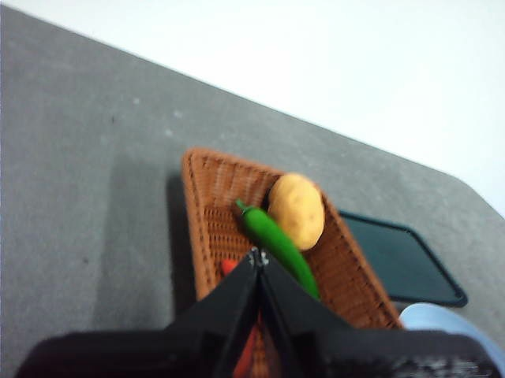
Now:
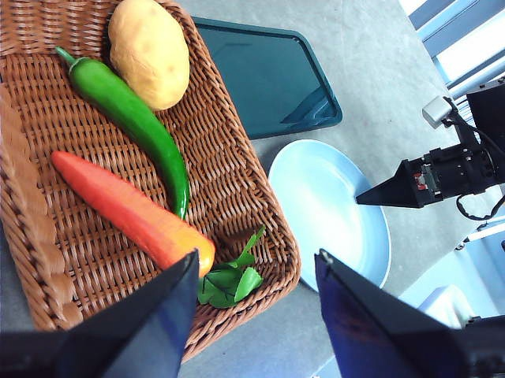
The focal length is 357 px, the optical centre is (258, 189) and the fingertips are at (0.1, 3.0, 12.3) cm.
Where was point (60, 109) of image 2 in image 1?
[229, 240]
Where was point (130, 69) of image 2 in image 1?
[282, 216]
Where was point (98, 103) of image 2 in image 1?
[256, 236]
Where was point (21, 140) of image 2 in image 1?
[209, 253]
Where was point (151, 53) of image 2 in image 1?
[298, 204]
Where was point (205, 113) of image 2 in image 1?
[336, 256]
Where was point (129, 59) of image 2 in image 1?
[282, 208]
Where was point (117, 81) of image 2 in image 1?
[272, 222]
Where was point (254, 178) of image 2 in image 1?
[383, 310]
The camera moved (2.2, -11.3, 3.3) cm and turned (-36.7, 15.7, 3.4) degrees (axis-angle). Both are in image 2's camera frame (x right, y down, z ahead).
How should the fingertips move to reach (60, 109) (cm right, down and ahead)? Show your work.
In image 1: (229, 240)
Lens distortion: small
With the camera's turn undone = (229, 240) rotated by (36.7, -15.7, -3.4) degrees = (107, -6)
Shift in y = -6 - 109 = -115 px
Pixels from centre = -6 - 189 = -195 px
Depth = (focal length × move down - pixels from centre × move ahead) / shift = (357 × (-11.3) - (-195) × 3.3) / (-115) = (-4034.1 - (-643.5)) / (-115) = -3390.6 / (-115) = 29.5 cm
Right of the camera ≈ -16.2 cm
Down from the camera ≈ -6.6 cm
Offset = (right, down, depth) - fingertips = (-16.2, -6.6, 29.5) - (0.1, 3.0, 12.3) = (-16.3, -9.6, 17.2) cm
Would closing now pinch that exact spot? no
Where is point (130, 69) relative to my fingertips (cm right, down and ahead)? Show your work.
In image 1: (282, 216)
Lens distortion: small
With the camera's turn undone = (282, 216) rotated by (36.7, -15.7, -3.4) degrees = (168, -40)
Shift in y = -40 - 69 = -109 px
Pixels from centre = -40 - 189 = -229 px
Depth = (focal length × move down - pixels from centre × move ahead) / shift = (357 × (-11.3) - (-229) × 3.3) / (-109) = (-4034.1 - (-755.7)) / (-109) = -3278.4 / (-109) = 30.1 cm
Right of the camera = (x - centre x) × depth / focal length = (130 - 258) × 30.1 / 357 = -10.8 cm
Down from the camera = (y - centre y) × depth / focal length = (69 - 189) × 30.1 / 357 = -10.1 cm
Offset = (right, down, depth) - fingertips = (-10.8, -10.1, 30.1) - (0.1, 3.0, 12.3) = (-10.9, -13.1, 17.8) cm
Would closing now pinch that exact spot? no
